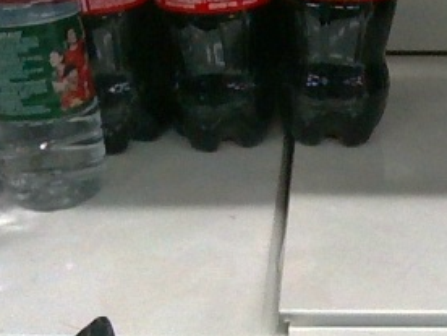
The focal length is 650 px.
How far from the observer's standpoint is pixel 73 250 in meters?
0.38

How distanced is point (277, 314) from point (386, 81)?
198mm

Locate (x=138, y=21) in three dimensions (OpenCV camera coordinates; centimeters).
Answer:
(-5.3, -9.4, 43.2)

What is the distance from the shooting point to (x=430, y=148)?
0.43m

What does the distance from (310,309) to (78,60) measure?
19.5 centimetres

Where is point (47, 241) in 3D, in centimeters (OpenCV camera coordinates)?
(-9.9, 4.2, 38.6)

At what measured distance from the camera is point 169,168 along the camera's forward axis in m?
0.45

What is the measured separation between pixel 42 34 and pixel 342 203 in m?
0.19

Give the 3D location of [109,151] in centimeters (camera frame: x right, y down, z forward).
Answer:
(-7.8, -1.1, 46.5)

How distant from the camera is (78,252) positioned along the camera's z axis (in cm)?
37.4

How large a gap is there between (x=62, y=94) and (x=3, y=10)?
5.3 cm

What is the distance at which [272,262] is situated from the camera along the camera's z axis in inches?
13.90

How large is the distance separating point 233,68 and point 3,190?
0.541 feet

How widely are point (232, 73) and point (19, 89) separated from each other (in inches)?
5.24

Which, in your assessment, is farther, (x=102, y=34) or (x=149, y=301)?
(x=102, y=34)

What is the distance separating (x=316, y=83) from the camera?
0.42 metres

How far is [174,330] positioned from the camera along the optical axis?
31.4 cm

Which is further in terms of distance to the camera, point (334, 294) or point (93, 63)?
point (93, 63)

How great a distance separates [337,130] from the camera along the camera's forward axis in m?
0.44

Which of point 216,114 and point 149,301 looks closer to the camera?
point 149,301

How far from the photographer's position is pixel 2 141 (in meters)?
0.39
